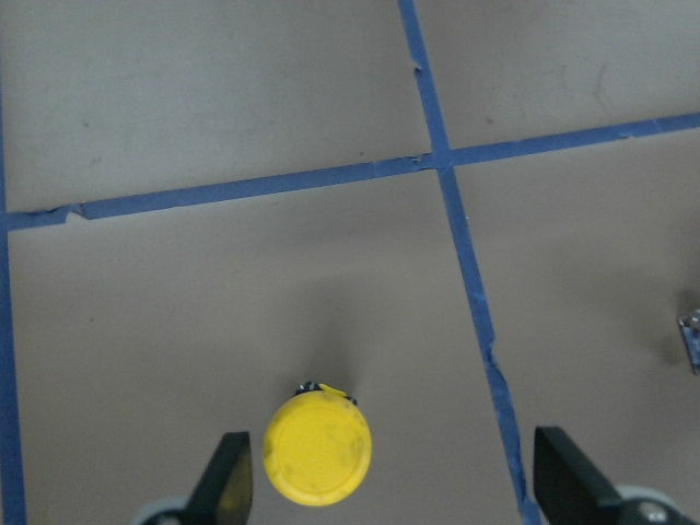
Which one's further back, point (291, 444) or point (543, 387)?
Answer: Point (543, 387)
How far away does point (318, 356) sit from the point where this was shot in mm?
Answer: Approximately 261mm
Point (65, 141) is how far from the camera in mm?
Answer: Approximately 276mm
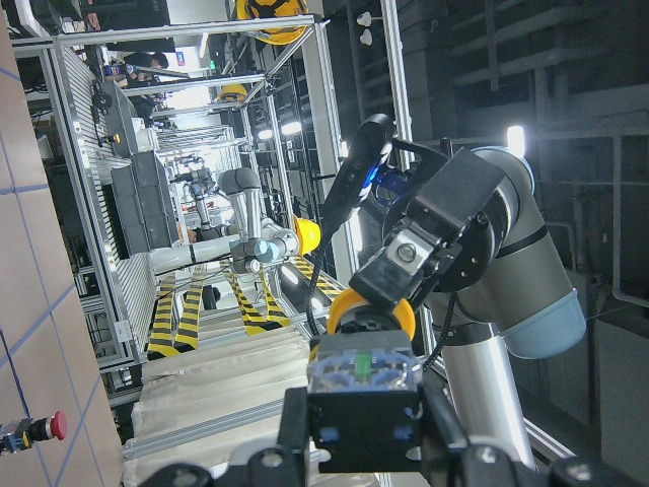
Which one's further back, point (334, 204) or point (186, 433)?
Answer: Point (186, 433)
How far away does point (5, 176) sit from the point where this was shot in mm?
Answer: Approximately 849mm
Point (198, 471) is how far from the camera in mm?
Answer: Approximately 104mm
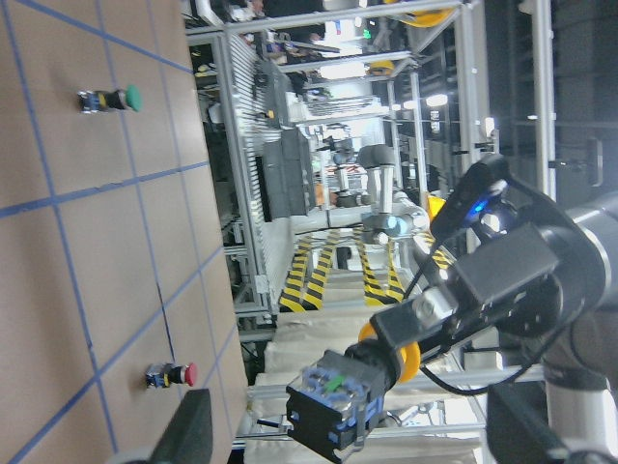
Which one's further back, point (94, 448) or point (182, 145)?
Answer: Point (182, 145)
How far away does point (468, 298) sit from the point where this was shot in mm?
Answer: Approximately 294mm
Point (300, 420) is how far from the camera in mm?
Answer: Approximately 299mm
